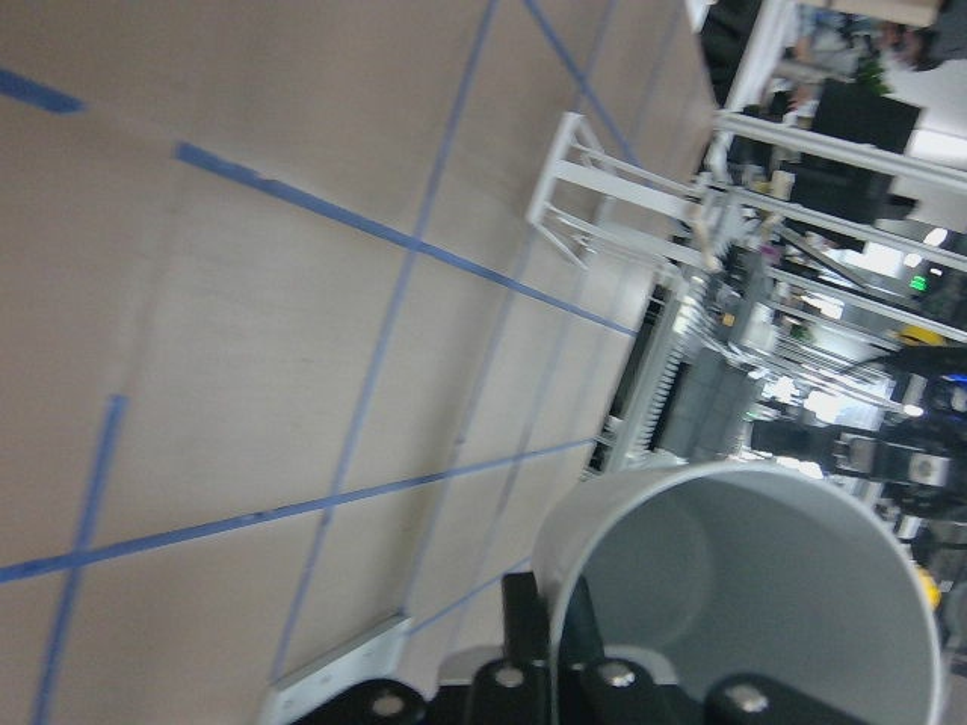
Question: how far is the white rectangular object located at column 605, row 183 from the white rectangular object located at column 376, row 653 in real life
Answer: approx 59.2 centimetres

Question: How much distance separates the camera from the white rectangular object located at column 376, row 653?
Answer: I'd say 81.6 centimetres.

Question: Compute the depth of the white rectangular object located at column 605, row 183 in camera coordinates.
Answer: It's 75.0 centimetres away.

